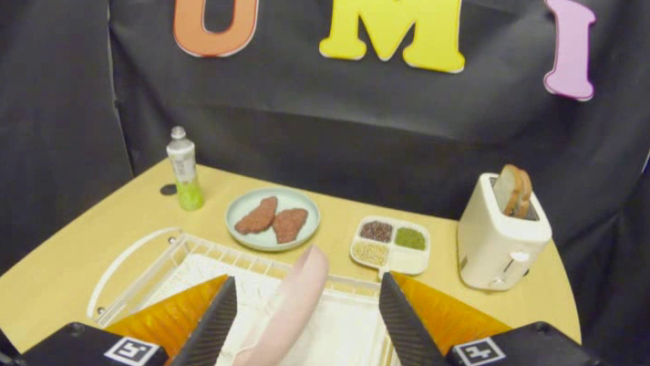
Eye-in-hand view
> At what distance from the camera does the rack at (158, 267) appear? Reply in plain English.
Roughly 41.0 cm from the viewpoint.
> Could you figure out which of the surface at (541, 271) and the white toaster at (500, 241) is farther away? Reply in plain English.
The surface at (541, 271) is deeper.
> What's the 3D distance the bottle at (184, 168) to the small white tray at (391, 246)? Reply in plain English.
Close to 47.1 cm.
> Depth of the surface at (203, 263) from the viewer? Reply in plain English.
Looks like 48.5 cm.
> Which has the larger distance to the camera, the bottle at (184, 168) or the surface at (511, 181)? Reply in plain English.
The bottle at (184, 168) is further away.
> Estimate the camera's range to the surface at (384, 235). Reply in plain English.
The surface at (384, 235) sits about 61.6 cm away.
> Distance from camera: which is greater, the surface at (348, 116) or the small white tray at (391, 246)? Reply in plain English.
The surface at (348, 116).
